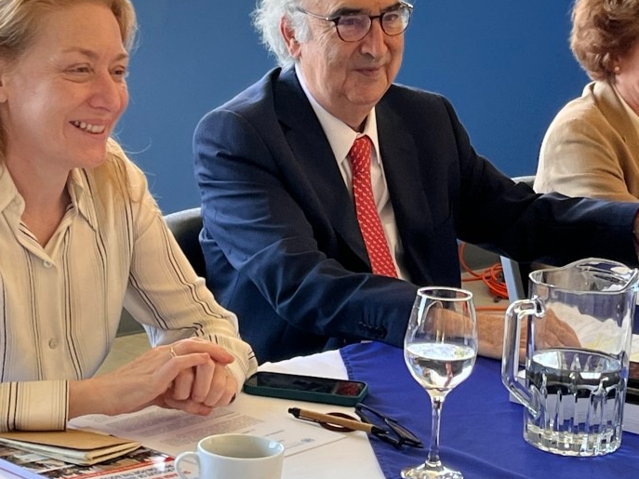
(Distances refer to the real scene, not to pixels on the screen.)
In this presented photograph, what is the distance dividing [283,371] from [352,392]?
0.16 meters

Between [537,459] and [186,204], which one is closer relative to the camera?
[537,459]

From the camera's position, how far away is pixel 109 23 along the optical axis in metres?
1.94

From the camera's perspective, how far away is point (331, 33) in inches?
97.3

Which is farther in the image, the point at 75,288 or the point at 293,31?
the point at 293,31

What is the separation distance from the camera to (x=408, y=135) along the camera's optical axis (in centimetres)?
261

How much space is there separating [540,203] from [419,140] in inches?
11.4

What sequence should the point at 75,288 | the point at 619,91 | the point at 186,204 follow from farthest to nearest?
the point at 186,204 → the point at 619,91 → the point at 75,288

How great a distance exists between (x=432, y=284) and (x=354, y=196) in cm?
23

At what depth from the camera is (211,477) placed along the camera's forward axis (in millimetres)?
1385

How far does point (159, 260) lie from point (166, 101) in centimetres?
236

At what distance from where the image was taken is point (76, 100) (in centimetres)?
187

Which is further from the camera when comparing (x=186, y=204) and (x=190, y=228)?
(x=186, y=204)

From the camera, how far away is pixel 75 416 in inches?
64.9

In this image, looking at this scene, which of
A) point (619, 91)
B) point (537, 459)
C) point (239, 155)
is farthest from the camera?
point (619, 91)

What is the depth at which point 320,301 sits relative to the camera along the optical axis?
85.1 inches

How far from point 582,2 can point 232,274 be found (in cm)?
118

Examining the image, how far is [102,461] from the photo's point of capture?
4.94ft

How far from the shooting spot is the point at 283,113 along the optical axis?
8.09 feet

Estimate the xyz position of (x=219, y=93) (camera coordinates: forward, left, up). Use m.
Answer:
(4.47, 0.32, 0.47)

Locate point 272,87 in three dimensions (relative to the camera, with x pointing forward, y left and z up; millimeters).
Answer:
(2511, 84, 274)

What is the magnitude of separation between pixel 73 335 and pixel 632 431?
77 cm

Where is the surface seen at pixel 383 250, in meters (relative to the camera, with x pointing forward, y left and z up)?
(2.48, -0.11, -0.02)
